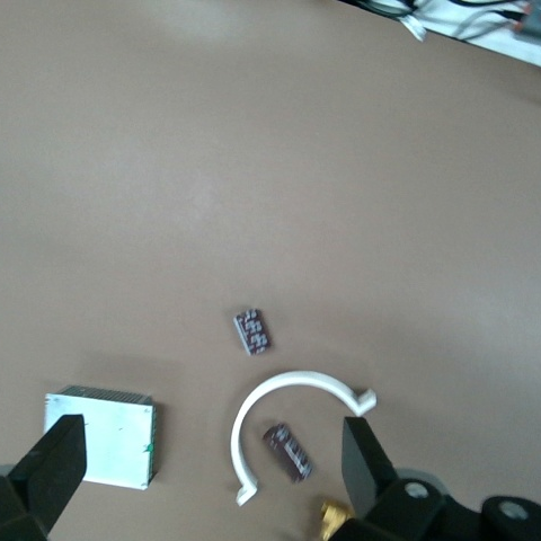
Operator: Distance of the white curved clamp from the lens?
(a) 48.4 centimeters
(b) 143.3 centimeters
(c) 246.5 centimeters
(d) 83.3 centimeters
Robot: (a)
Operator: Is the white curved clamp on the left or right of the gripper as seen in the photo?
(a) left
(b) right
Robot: (b)
